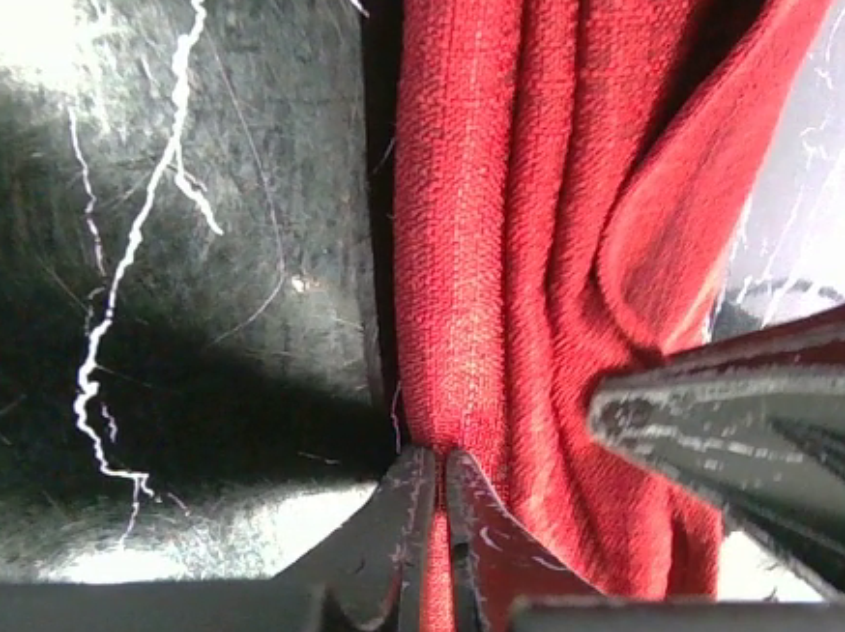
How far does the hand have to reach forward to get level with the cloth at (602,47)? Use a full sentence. The forward offset of the cloth at (602,47) from the gripper's fingertips along the tool axis is 27mm.
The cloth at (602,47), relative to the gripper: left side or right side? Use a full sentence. With respect to the fingers, the cloth at (602,47) is located on the right.
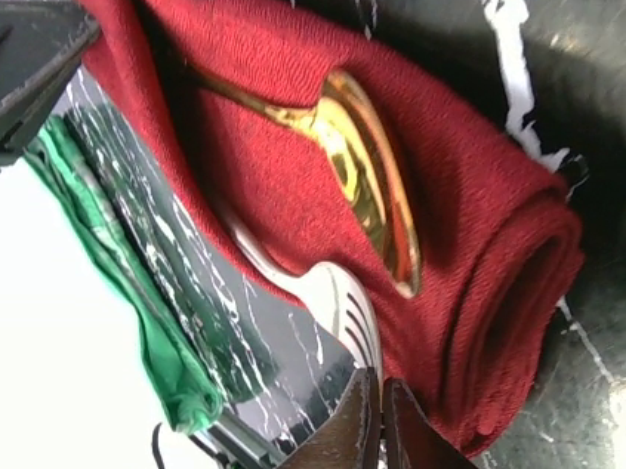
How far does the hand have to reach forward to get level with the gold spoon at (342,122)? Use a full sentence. The forward offset of the gold spoon at (342,122) from the gripper's fingertips along the tool axis is 29mm.
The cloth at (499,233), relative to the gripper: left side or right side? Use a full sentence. With respect to the fingers, the cloth at (499,233) is located on the right.
